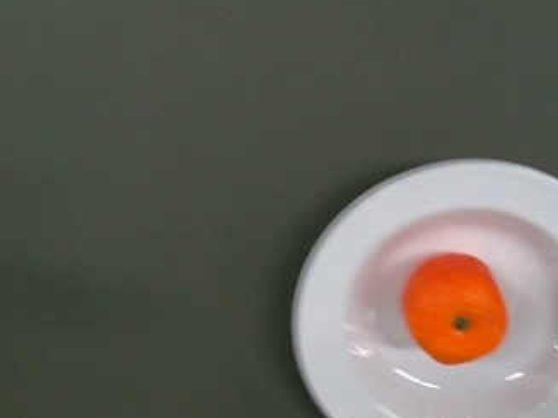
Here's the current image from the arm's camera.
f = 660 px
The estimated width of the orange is 0.06 m.
